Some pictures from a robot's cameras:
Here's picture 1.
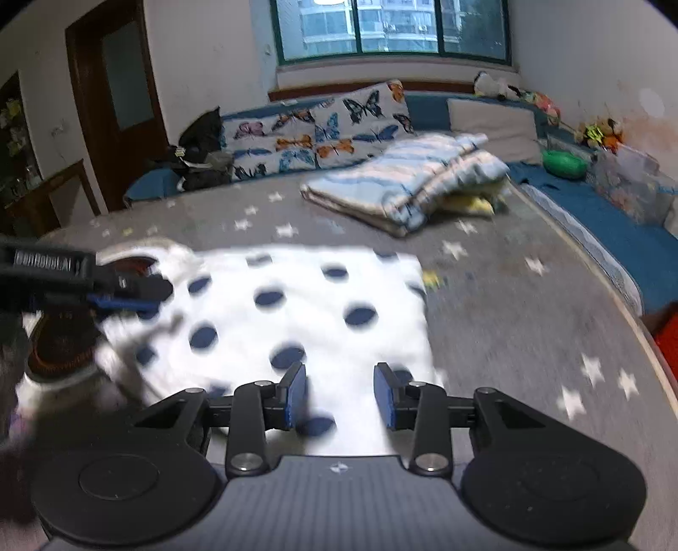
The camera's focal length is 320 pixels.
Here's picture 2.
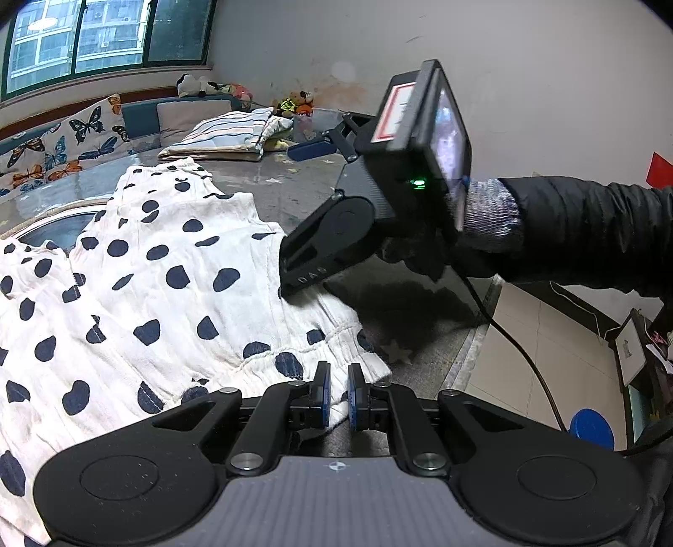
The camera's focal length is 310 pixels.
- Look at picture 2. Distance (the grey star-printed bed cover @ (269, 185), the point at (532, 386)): 126.5 cm
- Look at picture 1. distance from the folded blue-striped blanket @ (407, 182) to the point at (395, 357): 22.8 cm
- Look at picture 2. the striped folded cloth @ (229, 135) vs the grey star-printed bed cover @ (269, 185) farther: the striped folded cloth
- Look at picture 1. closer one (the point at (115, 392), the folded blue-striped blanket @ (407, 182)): the point at (115, 392)
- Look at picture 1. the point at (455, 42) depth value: 184.2 cm
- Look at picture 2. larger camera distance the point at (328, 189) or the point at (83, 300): the point at (328, 189)
